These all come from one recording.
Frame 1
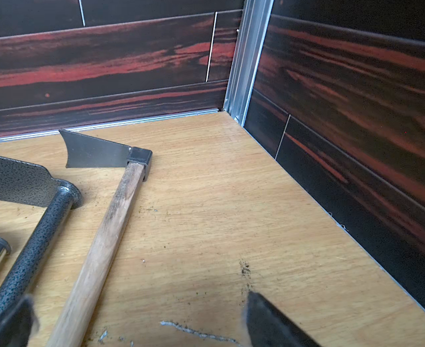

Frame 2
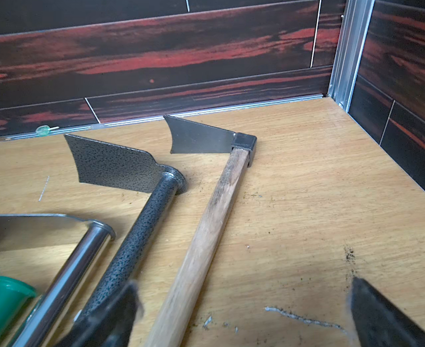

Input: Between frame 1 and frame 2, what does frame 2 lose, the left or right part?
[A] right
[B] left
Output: [A] right
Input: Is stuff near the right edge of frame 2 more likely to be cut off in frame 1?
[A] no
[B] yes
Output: [A] no
